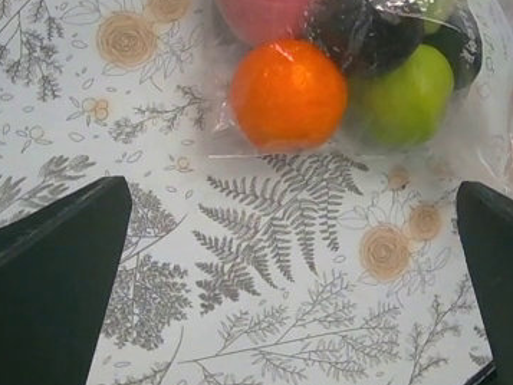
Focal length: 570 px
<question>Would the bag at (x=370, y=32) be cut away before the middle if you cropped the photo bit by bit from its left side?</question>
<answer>No</answer>
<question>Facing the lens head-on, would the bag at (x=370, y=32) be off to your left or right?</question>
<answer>Left</answer>
